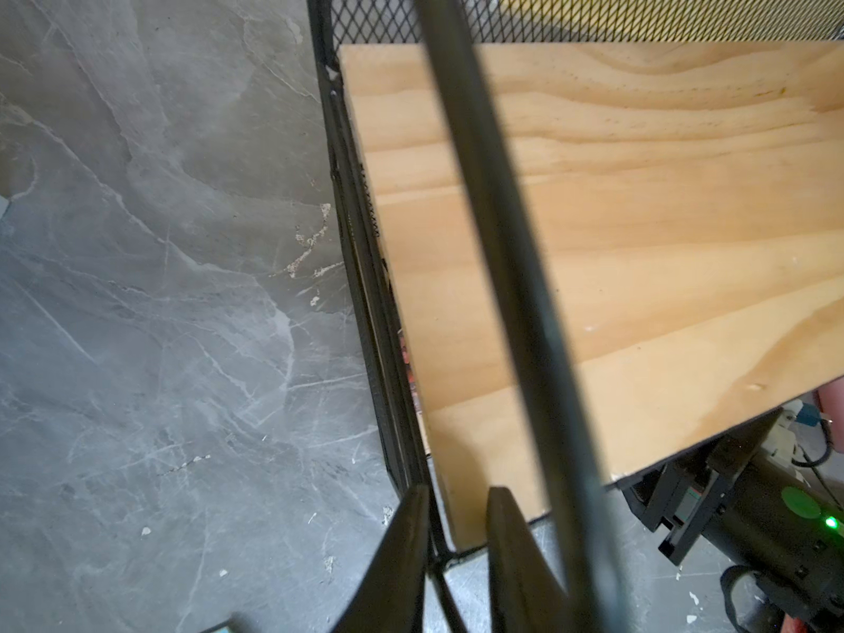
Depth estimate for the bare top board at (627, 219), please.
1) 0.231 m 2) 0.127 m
2) 0.127 m
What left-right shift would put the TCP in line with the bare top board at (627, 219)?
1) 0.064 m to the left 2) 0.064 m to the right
2) 0.064 m to the right
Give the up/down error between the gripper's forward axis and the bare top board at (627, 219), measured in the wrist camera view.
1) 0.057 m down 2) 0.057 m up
2) 0.057 m up
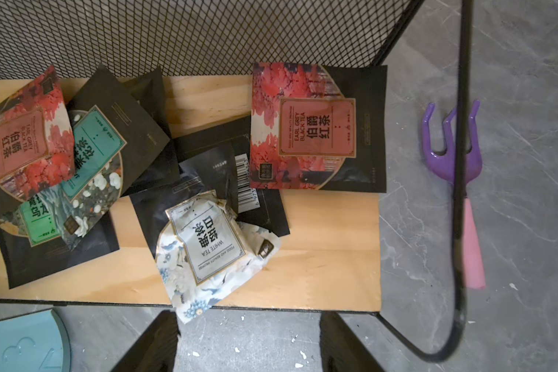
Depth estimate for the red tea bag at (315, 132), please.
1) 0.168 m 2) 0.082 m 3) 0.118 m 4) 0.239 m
1) 0.168 m
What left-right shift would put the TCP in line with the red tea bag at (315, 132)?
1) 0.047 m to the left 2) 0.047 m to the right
2) 0.047 m to the right
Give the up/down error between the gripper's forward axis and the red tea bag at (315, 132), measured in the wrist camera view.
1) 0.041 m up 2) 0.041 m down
1) 0.041 m up
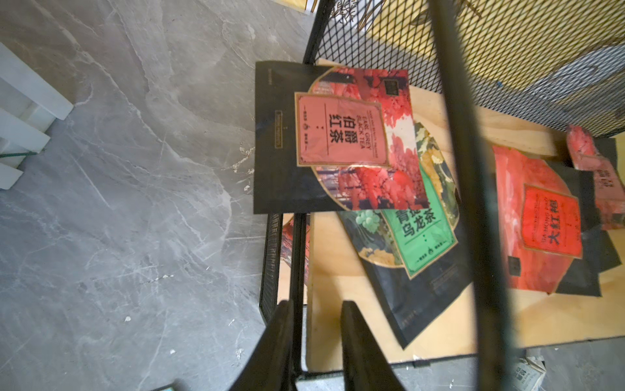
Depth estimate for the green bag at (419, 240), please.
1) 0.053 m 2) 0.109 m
2) 0.109 m
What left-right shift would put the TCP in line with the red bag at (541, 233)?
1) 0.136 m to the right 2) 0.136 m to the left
1) 0.136 m to the right
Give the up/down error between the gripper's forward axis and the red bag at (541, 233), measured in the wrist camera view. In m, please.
0.009 m up
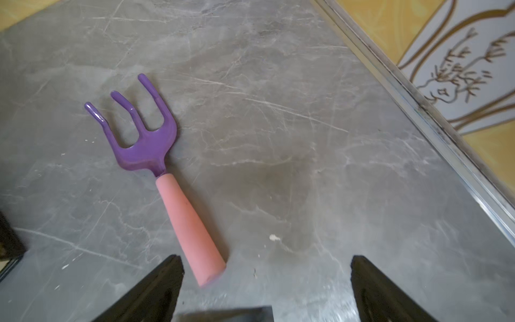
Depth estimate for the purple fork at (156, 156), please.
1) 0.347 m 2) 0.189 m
2) 0.189 m
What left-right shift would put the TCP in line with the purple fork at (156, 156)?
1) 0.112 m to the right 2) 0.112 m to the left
2) 0.112 m to the left
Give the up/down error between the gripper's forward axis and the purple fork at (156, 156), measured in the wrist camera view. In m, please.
0.008 m up
